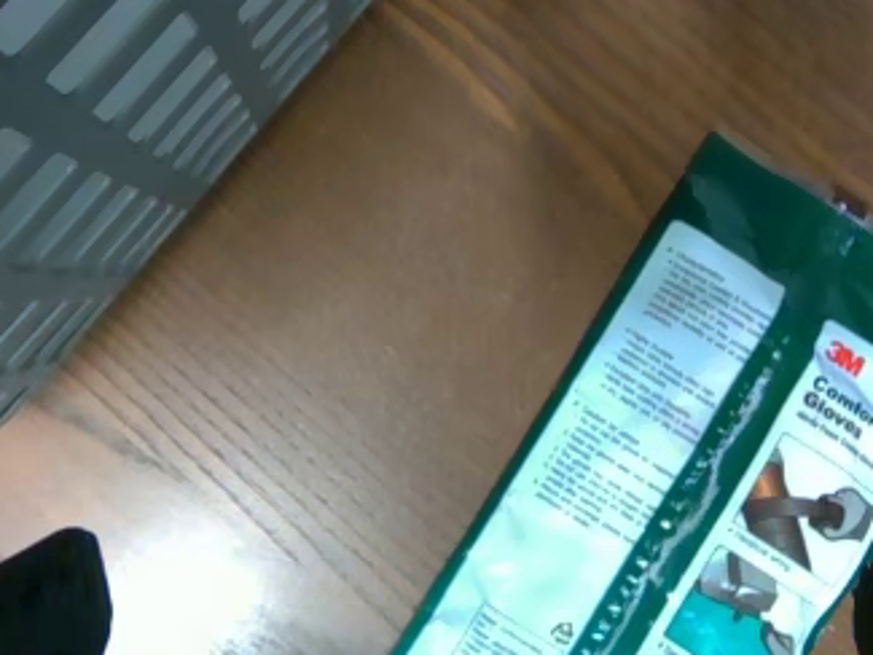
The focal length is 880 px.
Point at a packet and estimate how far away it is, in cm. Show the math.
Position in the image: (753, 404)
Edges: (527, 437), (826, 618)
Apparent size = sqrt((826 - 527)^2 + (618 - 437)^2) = 350 px
Physical size: about 12.9 cm
Distance = focal length * physical size / apparent size = 880 * 12.9 / 350 = 32.4 cm
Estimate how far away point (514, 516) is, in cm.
32.1
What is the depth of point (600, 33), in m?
0.351
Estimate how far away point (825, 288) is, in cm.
34.0
